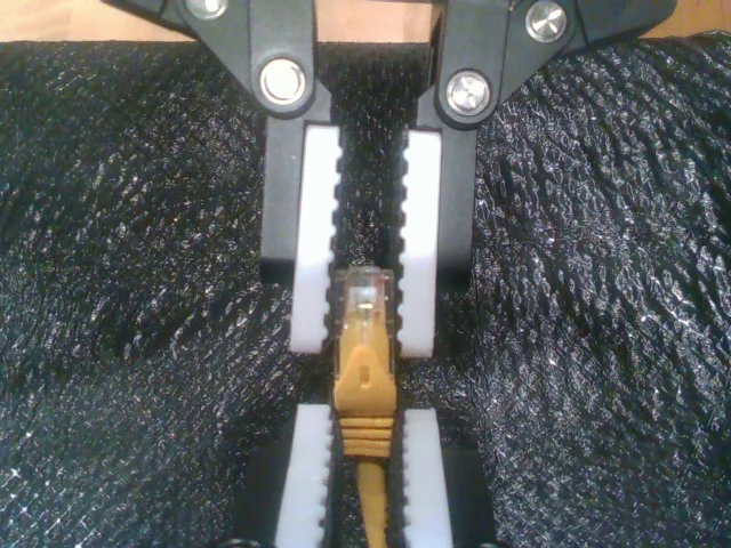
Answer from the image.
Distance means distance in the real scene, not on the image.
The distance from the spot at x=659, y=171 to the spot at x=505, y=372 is 143 mm.
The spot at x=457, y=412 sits 370 mm from the camera.
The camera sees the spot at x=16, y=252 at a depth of 399 mm.
